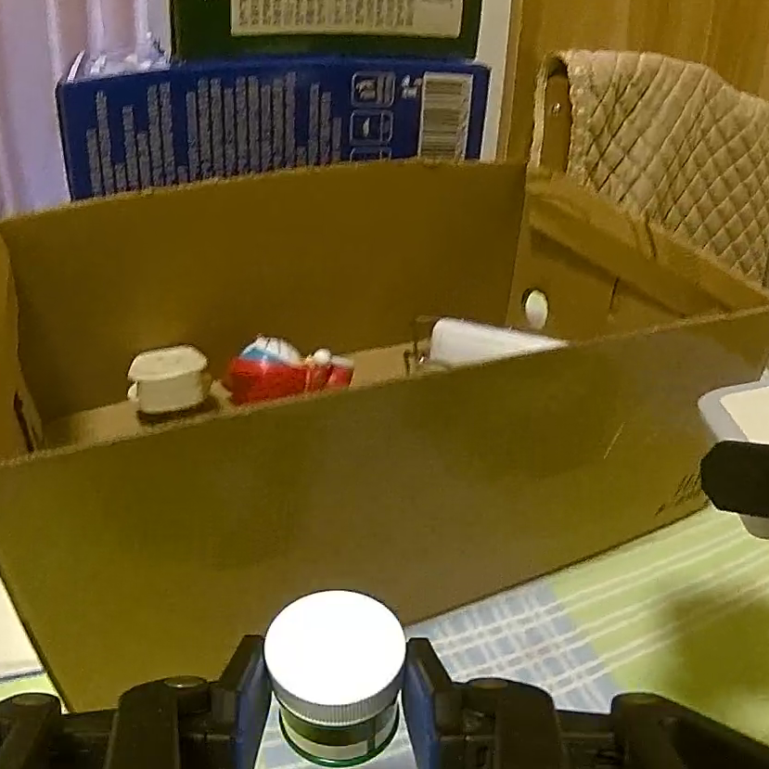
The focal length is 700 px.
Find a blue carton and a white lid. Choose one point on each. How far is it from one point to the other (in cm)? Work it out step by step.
Blue carton: pixel (167, 123), depth ≈ 36.8 cm
White lid: pixel (332, 650), depth ≈ 14.1 cm
Offset across the image ≈ 27.0 cm
Depth offset = 36.8 - 14.1 = 22.7 cm
Total distance = √(offset across the image² + depth offset²) = √(27.0² + 22.7²) = 35.3 cm
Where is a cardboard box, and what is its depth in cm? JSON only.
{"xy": [429, 492], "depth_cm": 23.3}
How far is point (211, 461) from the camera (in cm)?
18.8
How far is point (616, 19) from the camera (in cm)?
60.0
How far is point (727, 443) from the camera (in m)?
0.164
